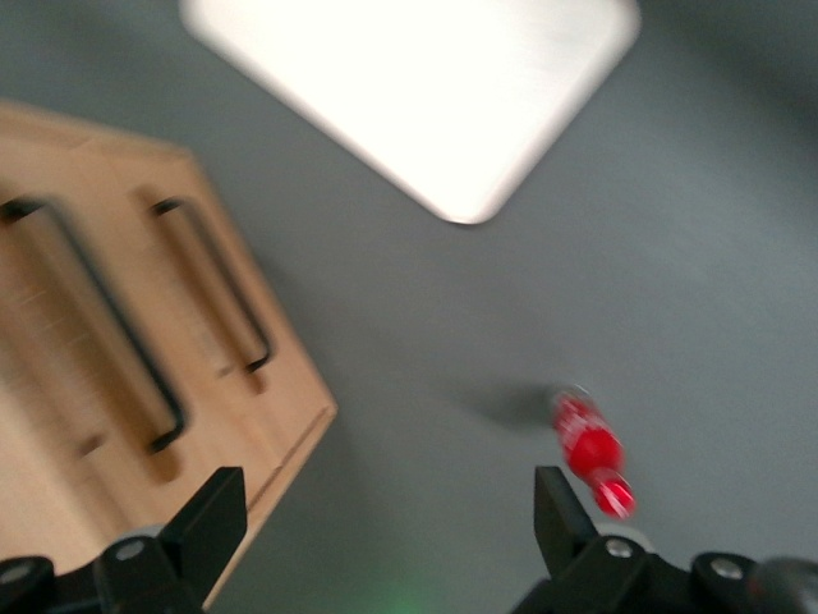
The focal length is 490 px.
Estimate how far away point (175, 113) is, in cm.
54.0
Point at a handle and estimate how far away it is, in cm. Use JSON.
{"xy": [15, 210], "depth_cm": 29.1}
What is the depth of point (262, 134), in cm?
53.6
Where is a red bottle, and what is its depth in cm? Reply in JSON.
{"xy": [592, 448], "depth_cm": 45.3}
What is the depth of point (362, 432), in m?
0.594
